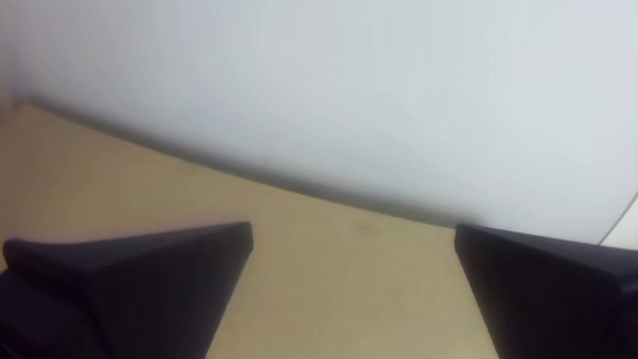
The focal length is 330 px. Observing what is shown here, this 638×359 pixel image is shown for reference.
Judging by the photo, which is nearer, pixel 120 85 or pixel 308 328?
pixel 308 328

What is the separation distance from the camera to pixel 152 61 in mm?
554

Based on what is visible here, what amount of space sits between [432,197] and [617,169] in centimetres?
40.8

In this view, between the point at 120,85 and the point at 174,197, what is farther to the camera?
the point at 120,85

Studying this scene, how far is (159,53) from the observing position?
0.540 m

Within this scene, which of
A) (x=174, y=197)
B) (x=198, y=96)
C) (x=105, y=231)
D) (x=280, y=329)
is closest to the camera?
(x=280, y=329)

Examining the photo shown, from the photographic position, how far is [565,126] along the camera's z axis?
1.487ft

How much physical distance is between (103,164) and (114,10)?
29.8 centimetres

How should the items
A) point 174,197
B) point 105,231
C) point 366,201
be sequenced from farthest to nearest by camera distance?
point 366,201 > point 174,197 > point 105,231

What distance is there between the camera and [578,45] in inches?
14.37

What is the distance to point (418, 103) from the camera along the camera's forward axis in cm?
49.7

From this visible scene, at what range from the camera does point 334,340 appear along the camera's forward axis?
0.353m

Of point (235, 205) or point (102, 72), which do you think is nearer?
point (235, 205)

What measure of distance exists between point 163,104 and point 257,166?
23.5 cm

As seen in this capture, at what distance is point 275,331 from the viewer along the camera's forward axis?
353 mm

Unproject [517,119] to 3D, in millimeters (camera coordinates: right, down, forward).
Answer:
(326, -94, 471)

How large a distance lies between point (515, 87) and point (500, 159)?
0.455 feet

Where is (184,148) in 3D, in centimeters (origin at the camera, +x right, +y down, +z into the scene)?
(-29.0, -6.1, 67.0)

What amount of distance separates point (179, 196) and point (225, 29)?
275 millimetres

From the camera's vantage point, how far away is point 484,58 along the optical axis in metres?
0.426

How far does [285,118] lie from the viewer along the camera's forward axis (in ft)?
1.867

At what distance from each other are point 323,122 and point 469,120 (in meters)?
0.245

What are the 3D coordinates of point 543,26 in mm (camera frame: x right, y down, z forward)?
(328, -221, 368)
